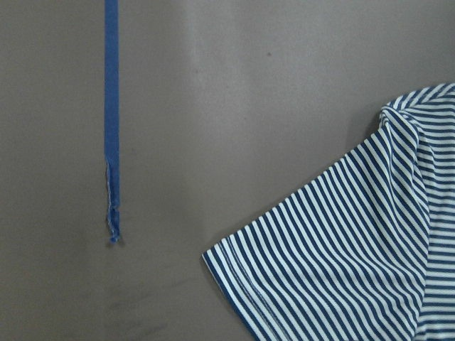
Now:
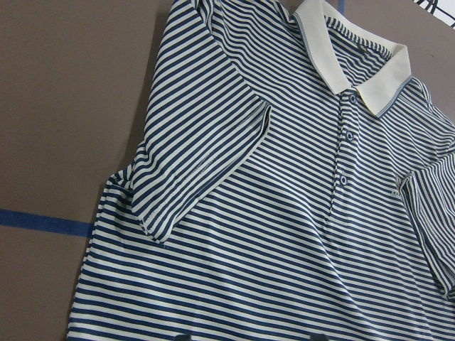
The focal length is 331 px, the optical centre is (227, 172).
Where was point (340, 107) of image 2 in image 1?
out of view
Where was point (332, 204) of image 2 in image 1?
out of view
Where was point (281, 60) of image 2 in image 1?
out of view
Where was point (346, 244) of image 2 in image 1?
out of view
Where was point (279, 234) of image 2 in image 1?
out of view
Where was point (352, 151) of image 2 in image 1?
out of view
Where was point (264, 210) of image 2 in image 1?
out of view
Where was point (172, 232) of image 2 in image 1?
out of view
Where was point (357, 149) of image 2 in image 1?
out of view
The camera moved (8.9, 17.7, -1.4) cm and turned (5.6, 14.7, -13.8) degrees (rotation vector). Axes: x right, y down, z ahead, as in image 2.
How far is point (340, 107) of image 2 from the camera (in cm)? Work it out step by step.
In image 1: out of view, so can't triangulate
Estimated depth ≈ 37.1 cm
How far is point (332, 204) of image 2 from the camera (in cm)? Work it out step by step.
In image 1: out of view, so can't triangulate
Estimated depth ≈ 33.7 cm
